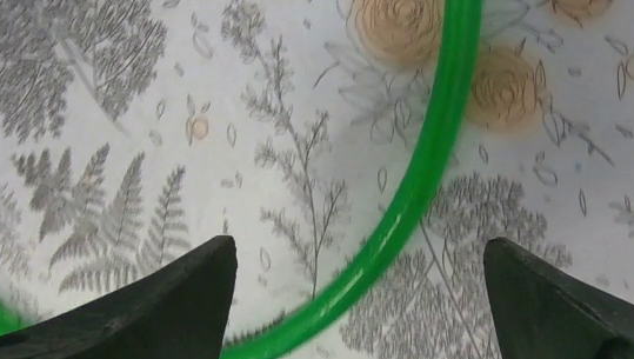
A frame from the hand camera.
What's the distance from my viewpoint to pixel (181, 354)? 0.108 m
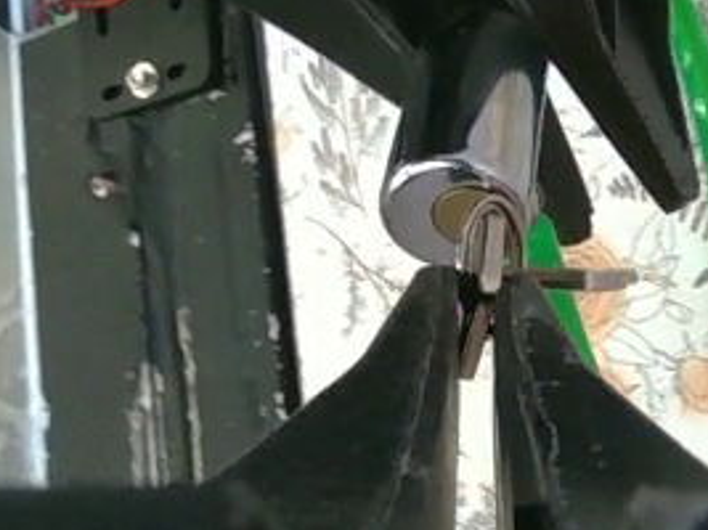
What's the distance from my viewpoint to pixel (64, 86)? 0.527 m
